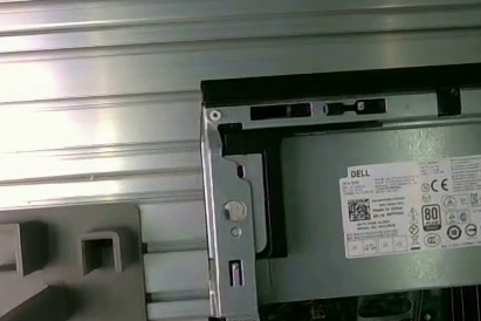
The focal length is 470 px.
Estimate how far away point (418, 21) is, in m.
0.371
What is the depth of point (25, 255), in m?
0.331
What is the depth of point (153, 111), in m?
0.369
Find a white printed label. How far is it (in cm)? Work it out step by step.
Pixel: (409, 206)
Endpoints: (418, 162), (426, 250)
Size in the image = √((426 − 418)² + (250 − 162)²) = 88 px
Real size ≈ 4.1 cm
Distance from the camera = focal length × real size ÷ size in the image = 470 × 4.1 ÷ 88 = 21.9 cm
